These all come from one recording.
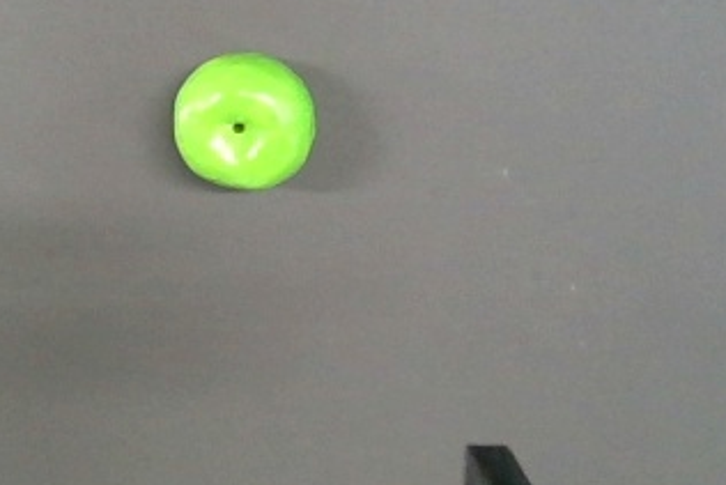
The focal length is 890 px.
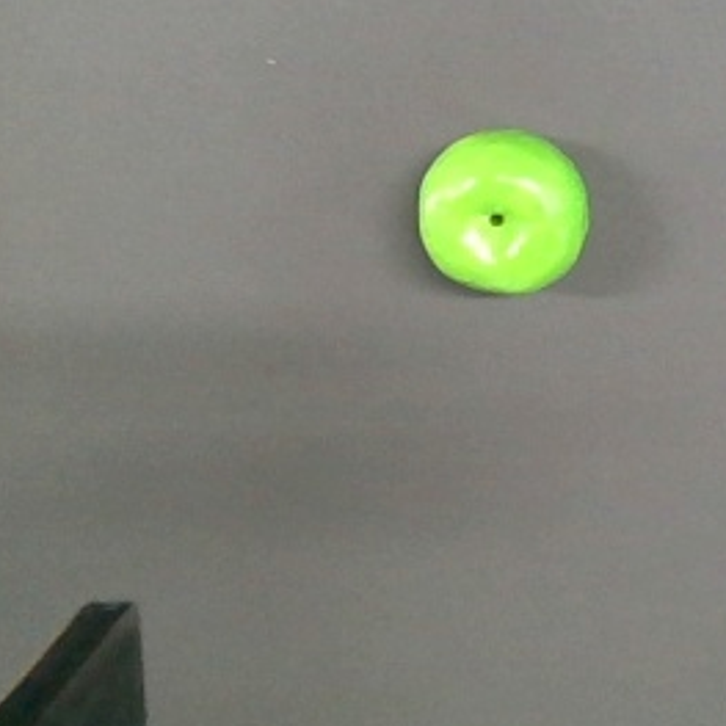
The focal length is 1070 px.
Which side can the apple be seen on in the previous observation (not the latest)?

left

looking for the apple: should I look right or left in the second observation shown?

right

